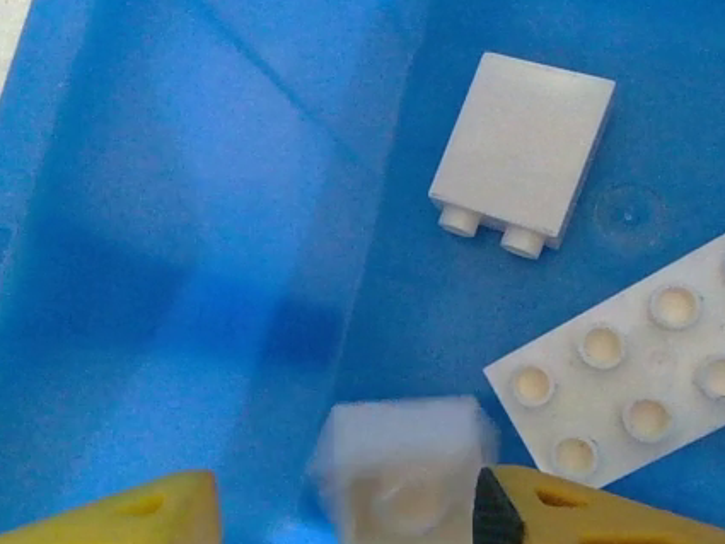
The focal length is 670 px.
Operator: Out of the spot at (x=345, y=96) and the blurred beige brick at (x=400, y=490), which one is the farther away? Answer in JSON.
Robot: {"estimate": "spot at (x=345, y=96)"}
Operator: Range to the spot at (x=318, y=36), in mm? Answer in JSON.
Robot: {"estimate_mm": 139}
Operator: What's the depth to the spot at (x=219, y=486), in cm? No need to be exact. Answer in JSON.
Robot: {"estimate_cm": 14}
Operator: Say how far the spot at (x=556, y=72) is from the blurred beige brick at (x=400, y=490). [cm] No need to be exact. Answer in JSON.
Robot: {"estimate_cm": 10}
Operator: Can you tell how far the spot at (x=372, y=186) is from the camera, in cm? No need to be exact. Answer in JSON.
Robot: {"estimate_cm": 18}
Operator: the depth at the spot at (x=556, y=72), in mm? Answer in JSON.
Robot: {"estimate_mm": 156}
